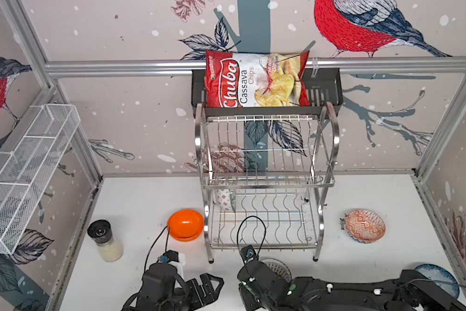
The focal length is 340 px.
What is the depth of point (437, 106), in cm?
109.1
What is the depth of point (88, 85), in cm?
103.1
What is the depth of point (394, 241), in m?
1.060
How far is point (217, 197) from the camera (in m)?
1.019
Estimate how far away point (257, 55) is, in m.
0.889
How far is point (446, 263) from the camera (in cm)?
100.8
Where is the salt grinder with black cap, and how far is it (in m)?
(101, 233), 0.942 m
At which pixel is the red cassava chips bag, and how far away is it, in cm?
(233, 79), 90.5 cm
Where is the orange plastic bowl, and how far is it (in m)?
(185, 225), 1.057 m
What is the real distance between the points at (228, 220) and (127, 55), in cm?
55.1
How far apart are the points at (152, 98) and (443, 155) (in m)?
0.999
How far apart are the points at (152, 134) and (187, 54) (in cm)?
32.3
